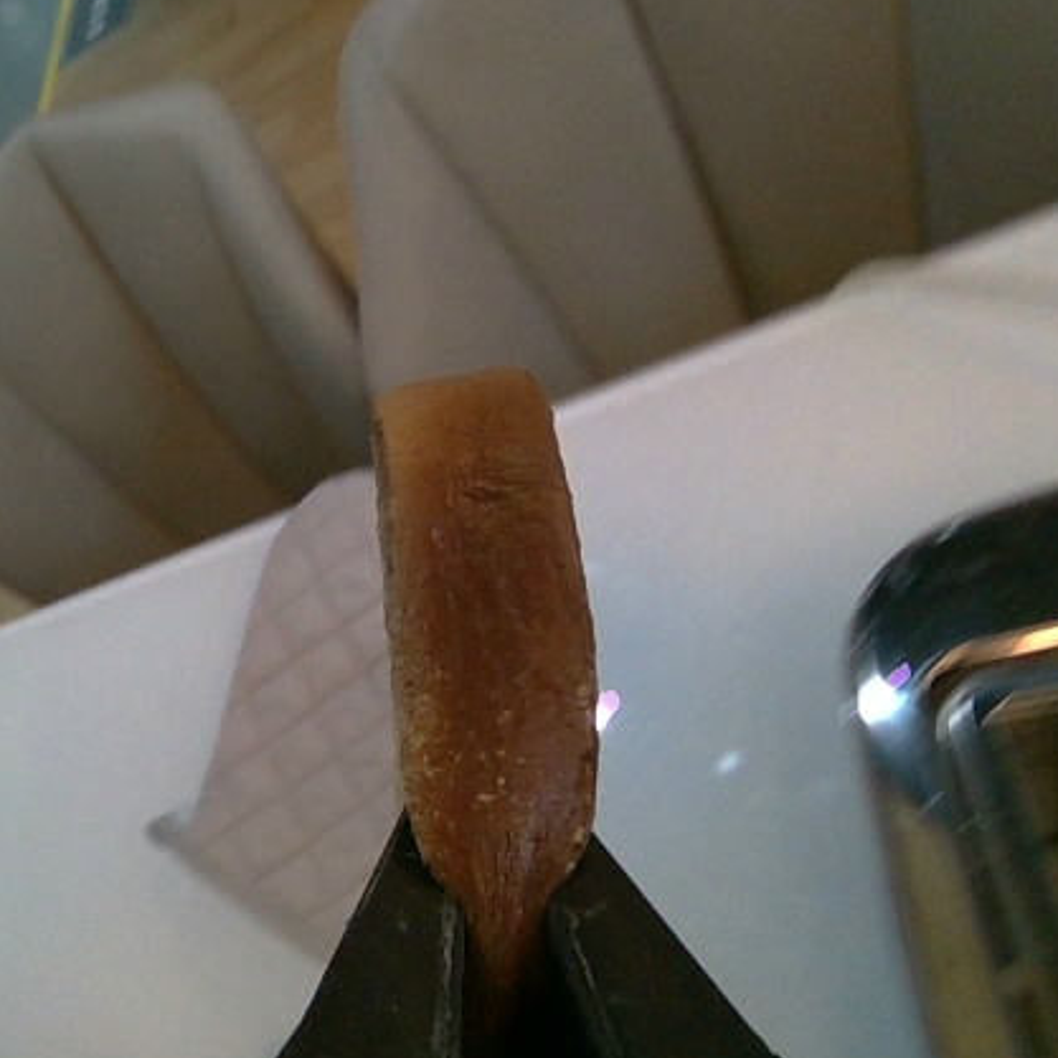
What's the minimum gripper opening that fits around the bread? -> Roughly 1.7 centimeters.
